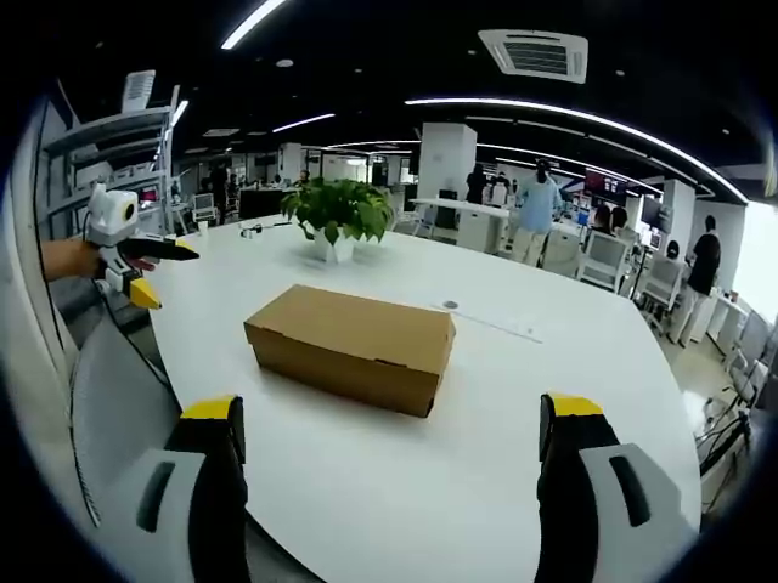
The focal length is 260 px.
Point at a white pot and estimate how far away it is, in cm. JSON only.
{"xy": [342, 252], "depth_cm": 87.5}
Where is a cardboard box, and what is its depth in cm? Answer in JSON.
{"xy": [368, 351], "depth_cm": 31.5}
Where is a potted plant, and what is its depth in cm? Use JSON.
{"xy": [342, 211], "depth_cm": 77.0}
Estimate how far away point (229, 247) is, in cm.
101.9
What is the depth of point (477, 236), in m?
3.14
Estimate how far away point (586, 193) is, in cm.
220.0
